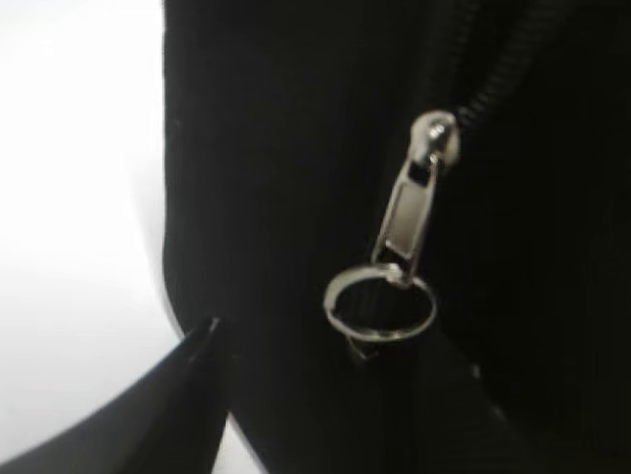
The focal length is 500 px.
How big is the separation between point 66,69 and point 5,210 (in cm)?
8.4

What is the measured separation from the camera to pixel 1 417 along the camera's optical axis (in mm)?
135

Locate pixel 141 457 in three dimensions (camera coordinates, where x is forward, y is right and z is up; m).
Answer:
(0.065, -0.022, -0.028)

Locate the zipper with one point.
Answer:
[406, 220]

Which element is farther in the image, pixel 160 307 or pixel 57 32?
pixel 57 32

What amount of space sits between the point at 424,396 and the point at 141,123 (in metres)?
0.16

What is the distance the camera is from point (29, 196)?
18.1 centimetres

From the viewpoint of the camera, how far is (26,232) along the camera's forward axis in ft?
0.56

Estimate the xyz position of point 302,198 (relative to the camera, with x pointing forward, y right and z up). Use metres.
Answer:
(0.138, -0.004, 0.011)

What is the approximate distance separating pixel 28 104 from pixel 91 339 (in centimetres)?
11.6

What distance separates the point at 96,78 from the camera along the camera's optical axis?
22.5cm

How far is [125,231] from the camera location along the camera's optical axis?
0.18 m

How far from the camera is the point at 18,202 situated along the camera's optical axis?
0.586ft

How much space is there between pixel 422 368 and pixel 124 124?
0.530ft

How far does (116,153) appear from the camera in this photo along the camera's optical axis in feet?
0.65

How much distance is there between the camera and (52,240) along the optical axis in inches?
6.73

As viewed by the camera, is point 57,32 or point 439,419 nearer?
point 439,419

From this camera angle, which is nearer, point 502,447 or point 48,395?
point 502,447
